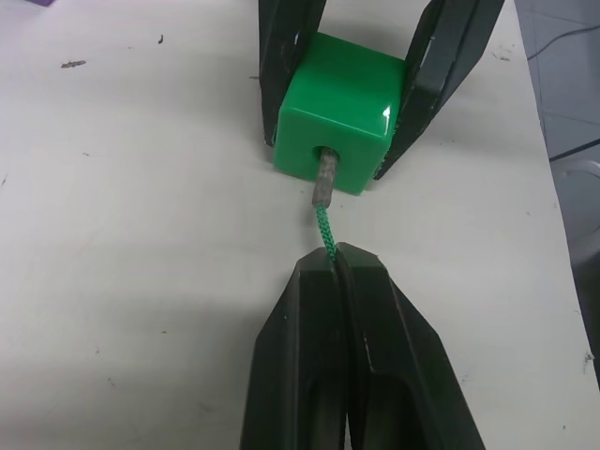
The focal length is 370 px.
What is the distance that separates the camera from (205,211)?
0.103 meters

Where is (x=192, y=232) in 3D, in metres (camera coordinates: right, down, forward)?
(-0.029, 0.003, 0.100)

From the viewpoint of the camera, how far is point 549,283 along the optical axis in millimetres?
105

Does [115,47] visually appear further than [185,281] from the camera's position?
Yes

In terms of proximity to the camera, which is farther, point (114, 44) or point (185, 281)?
point (114, 44)

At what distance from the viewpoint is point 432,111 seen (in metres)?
0.092

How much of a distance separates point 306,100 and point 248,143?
0.030 metres

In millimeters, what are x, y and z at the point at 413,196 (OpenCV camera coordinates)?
(35, -8, 113)

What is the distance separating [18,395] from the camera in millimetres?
81

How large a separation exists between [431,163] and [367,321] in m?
0.072

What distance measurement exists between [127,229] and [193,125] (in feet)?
0.126

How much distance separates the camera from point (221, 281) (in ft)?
0.315

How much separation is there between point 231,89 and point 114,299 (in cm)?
7.5

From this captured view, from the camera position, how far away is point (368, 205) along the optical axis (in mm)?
110

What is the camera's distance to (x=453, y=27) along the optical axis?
0.085m

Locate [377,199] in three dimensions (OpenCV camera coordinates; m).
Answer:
(0.023, -0.007, 0.112)

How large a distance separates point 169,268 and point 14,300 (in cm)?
3.7

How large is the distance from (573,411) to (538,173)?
72 mm

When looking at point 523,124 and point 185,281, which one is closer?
point 185,281

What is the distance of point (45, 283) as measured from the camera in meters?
0.091

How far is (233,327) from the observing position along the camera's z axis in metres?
0.092
